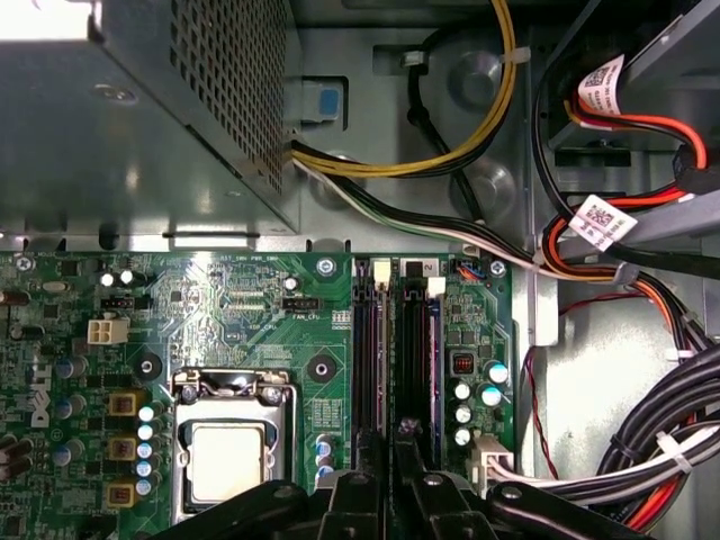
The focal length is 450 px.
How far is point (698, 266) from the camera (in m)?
0.125
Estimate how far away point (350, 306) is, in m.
0.190
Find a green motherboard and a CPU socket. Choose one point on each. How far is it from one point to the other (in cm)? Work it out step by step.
Green motherboard: pixel (116, 340), depth ≈ 18.5 cm
CPU socket: pixel (236, 415), depth ≈ 18.4 cm
Difference across the image ≈ 6.0 cm
Depth difference = 18.5 - 18.4 = 0.1 cm
Distance = sqrt(difference across the image^2 + depth difference^2) = sqrt(6.0^2 + 0.1^2) = 6.0 cm
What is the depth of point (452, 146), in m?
0.205
